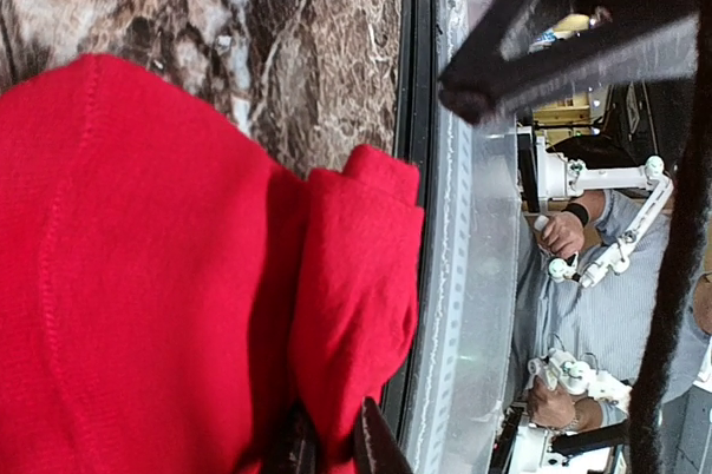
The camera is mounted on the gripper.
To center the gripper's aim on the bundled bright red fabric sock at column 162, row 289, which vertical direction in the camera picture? up
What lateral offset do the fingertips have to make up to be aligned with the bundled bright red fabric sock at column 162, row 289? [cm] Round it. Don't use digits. three centimetres to the left
